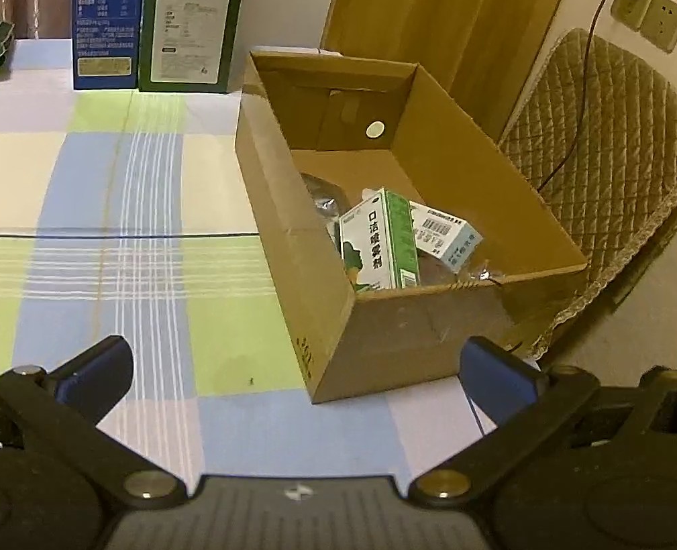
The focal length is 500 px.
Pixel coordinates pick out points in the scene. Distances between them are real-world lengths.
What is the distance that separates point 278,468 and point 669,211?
2.311 ft

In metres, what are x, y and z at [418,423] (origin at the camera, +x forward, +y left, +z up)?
(0.390, -0.065, -0.121)

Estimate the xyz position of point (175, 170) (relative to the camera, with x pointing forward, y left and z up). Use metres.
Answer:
(0.525, 0.180, 0.114)

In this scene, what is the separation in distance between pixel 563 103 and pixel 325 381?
78.8 centimetres

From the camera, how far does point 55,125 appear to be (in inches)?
20.57

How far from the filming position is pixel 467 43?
2.987ft

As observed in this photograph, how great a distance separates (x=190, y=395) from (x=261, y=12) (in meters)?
1.16

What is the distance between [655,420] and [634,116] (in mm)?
848

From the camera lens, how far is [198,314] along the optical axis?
1.352 feet

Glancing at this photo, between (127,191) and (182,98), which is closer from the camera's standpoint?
(127,191)

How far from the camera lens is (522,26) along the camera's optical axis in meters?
0.92

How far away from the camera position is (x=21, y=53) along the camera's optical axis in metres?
0.61

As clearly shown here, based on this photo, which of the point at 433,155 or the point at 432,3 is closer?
the point at 433,155

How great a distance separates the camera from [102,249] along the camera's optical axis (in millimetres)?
428

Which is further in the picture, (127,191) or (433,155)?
(433,155)

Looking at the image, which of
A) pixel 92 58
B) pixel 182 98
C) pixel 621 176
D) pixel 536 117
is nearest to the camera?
pixel 92 58

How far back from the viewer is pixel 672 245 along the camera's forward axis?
0.75 m

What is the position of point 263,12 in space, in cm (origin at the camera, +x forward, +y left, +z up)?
(118.4, 19.2, 69.1)

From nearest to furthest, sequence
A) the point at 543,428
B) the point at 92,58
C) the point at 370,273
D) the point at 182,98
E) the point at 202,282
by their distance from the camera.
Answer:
1. the point at 543,428
2. the point at 370,273
3. the point at 202,282
4. the point at 92,58
5. the point at 182,98

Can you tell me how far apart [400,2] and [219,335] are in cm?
69.9

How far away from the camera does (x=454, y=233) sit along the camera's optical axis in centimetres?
40.4

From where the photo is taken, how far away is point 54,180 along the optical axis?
1.530 feet

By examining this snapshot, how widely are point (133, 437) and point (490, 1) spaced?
3.120 feet
